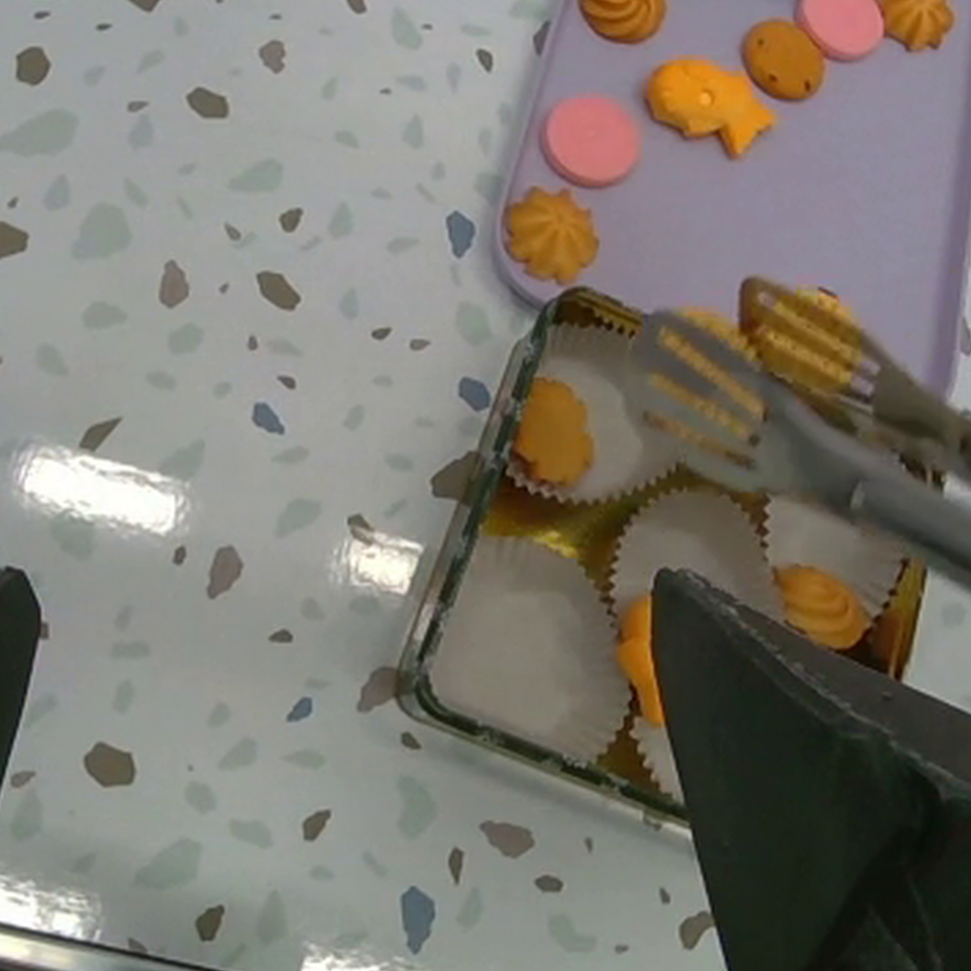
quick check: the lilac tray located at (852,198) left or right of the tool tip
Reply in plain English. From the hand's current position, the lilac tray located at (852,198) is to the right.
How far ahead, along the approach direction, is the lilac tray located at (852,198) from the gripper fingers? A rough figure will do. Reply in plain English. To be level with the lilac tray located at (852,198), the gripper must still advance 33 cm.
